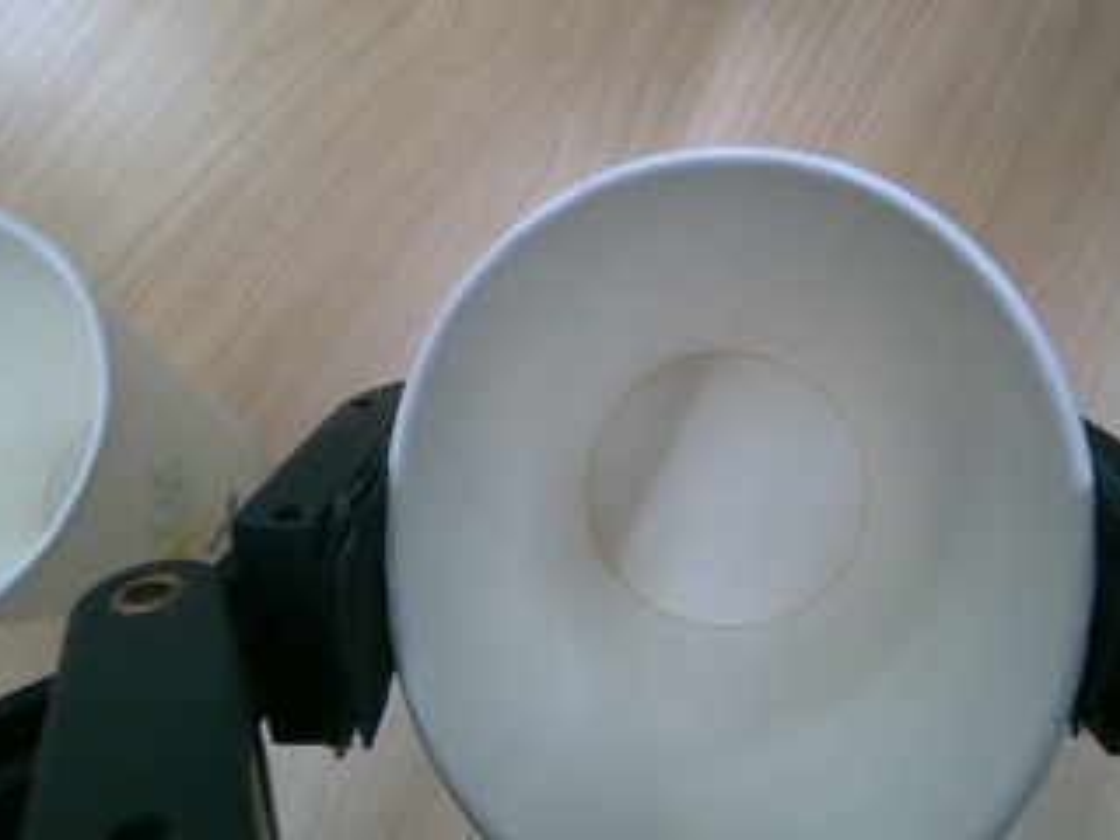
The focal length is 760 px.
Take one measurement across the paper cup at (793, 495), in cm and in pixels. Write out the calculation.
Real size: about 7.0 cm
Endpoints: (390, 495), (1090, 495)
Apparent size = 1090 - 390 = 700 px
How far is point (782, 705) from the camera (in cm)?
9.6
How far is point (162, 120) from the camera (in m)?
0.22
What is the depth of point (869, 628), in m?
0.10
